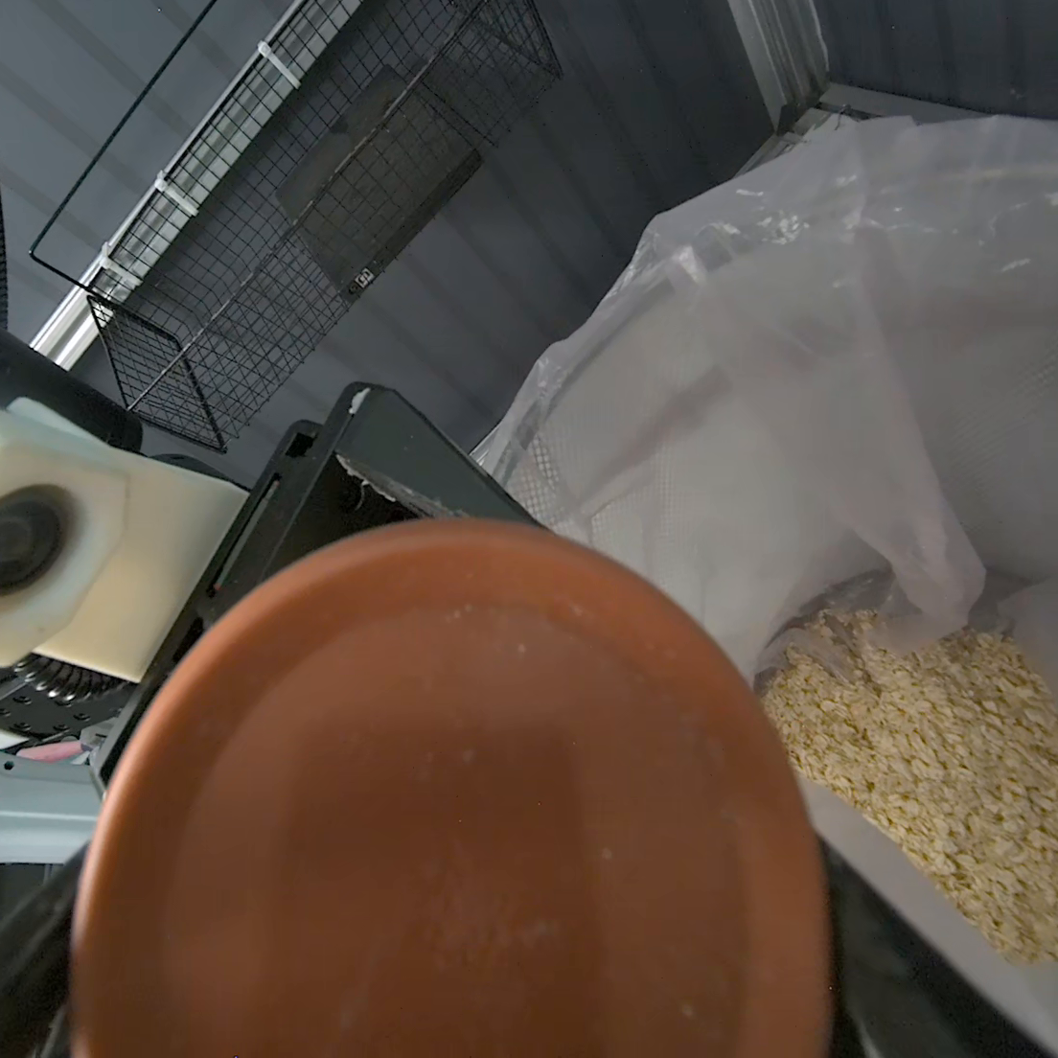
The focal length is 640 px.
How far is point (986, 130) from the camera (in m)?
0.179
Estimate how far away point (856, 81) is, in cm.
62.3
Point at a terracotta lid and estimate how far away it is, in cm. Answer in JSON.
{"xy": [457, 832], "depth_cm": 6.9}
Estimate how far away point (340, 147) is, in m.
0.517
